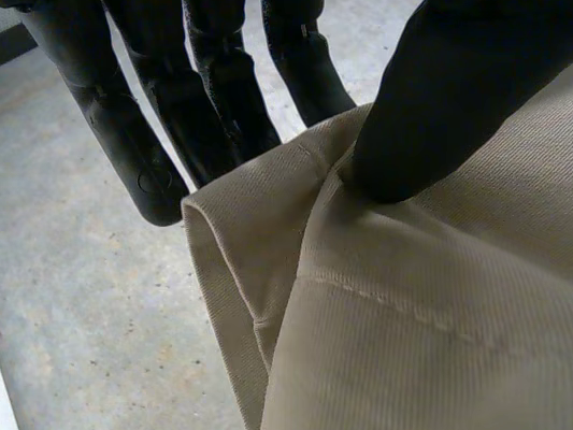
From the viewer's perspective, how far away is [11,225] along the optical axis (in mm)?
866

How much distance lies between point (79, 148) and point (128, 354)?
1.574 feet

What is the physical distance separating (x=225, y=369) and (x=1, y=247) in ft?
1.788

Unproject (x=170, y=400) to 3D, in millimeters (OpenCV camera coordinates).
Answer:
(-187, 299, 670)

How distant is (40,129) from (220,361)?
0.703 meters

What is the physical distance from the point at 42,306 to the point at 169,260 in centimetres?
25.7

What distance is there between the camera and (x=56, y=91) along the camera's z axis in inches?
39.80

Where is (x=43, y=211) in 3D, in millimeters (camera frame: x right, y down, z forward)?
(-510, -8, 869)

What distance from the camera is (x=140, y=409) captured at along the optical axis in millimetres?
671

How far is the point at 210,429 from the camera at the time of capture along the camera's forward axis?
644mm

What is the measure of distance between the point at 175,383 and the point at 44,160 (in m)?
0.590

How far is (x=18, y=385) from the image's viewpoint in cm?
71.6

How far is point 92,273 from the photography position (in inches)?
31.06

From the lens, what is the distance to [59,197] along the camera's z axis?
0.877 m

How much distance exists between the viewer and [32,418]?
0.689 meters

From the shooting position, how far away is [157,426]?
2.154ft

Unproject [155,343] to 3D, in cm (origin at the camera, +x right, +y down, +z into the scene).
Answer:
(-22.5, 22.0, 71.4)

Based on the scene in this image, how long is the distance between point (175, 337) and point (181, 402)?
105 mm
